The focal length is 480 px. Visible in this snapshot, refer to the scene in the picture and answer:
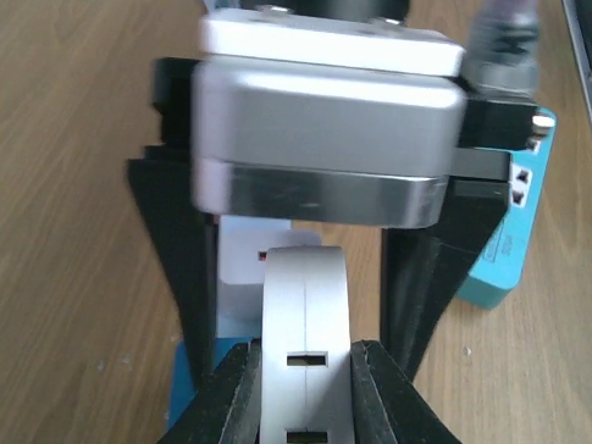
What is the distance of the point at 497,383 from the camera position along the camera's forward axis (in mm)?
278

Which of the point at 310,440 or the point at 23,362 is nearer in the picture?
the point at 310,440

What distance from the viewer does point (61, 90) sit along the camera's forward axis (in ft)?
1.284

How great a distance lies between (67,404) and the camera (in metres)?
0.270

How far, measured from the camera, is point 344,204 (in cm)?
7.8

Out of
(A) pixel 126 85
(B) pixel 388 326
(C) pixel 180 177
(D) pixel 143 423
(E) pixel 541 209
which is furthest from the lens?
(A) pixel 126 85

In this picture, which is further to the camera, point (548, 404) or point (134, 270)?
point (134, 270)

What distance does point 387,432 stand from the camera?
6.2cm

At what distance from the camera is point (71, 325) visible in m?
0.293

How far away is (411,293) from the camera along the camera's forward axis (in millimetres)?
150

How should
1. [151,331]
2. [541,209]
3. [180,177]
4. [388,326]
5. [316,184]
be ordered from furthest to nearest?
[541,209], [151,331], [388,326], [180,177], [316,184]

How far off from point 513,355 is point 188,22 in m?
0.383

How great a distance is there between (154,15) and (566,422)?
1.491 feet

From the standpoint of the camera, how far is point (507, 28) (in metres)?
0.077

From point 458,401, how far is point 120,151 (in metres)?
0.286

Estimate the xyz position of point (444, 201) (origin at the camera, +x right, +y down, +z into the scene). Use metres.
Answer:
(0.042, -0.006, 0.135)

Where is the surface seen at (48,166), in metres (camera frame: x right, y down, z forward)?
(-0.183, -0.041, 0.353)

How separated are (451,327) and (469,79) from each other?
0.241m

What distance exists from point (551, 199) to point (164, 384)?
291mm

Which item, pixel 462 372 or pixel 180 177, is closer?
pixel 180 177

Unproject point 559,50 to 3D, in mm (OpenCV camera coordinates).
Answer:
(244, -158, 428)

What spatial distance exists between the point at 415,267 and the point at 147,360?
194 millimetres

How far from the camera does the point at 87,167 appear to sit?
35.3 centimetres
